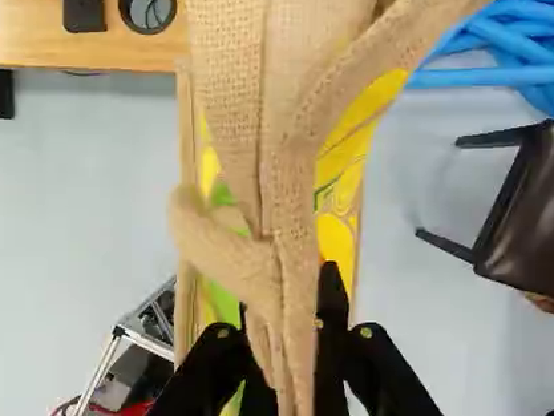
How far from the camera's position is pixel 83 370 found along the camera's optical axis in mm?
1316

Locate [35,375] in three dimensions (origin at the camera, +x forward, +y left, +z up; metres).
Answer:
(1.324, 0.967, -0.670)

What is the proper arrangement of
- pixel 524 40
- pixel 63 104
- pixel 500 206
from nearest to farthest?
1. pixel 500 206
2. pixel 524 40
3. pixel 63 104

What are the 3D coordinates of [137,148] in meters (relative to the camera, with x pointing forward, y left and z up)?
(1.222, 0.525, 0.228)

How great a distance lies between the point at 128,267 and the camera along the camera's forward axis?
1269mm

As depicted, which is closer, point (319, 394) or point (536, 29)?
point (319, 394)

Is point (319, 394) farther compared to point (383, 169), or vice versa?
point (383, 169)

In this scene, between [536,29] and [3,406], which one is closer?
[536,29]

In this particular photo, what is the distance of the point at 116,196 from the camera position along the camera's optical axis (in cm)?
124.4

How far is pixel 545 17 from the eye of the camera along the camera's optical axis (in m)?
0.953

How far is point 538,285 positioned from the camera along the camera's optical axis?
0.791 meters

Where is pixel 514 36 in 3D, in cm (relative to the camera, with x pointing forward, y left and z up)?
(97.1, -77.9, 56.1)

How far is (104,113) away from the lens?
1213 millimetres

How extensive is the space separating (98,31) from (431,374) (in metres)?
1.520

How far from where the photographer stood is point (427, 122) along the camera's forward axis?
117.7cm

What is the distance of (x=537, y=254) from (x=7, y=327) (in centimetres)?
185.0

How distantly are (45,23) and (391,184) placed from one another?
3.570 feet

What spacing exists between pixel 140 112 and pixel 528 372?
6.104 feet

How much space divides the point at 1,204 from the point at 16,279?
30.0cm

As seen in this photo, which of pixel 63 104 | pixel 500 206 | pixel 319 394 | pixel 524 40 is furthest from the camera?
pixel 63 104

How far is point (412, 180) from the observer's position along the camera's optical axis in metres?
1.199

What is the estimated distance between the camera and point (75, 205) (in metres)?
1.252

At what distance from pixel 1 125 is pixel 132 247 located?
0.674 metres
